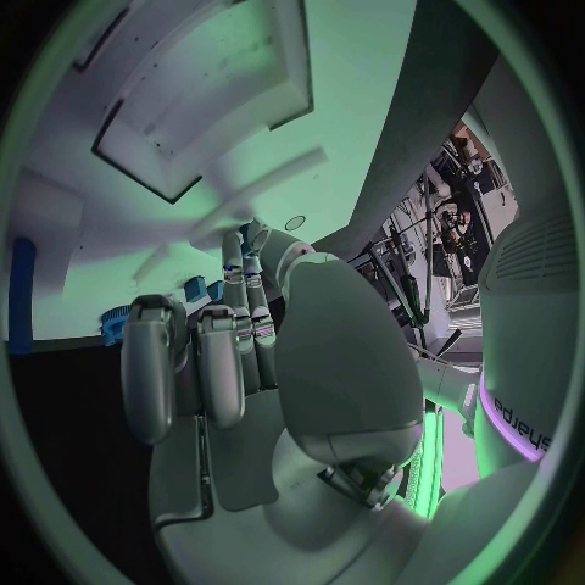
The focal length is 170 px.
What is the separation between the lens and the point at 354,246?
43.5cm

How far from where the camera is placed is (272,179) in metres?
0.098

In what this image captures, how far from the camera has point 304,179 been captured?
4.19 inches

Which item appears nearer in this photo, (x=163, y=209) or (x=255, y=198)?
(x=163, y=209)

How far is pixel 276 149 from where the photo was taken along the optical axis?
0.265ft

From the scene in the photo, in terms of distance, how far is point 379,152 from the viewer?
11.7cm

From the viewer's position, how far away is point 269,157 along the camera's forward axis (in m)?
0.085

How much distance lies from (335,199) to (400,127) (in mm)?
87

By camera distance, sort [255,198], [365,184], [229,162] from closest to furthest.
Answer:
1. [229,162]
2. [255,198]
3. [365,184]

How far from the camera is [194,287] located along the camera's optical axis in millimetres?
156

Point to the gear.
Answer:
(116, 322)

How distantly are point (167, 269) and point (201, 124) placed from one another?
11.9cm

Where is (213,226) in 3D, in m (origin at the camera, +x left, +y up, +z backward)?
(0.054, 0.038, -0.108)

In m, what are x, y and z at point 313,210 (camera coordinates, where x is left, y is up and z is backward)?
(-0.025, 0.065, -0.156)

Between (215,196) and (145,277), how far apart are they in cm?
9.0

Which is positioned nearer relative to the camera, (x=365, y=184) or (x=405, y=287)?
(x=365, y=184)

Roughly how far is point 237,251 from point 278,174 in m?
0.056

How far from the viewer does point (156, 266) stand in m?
0.111
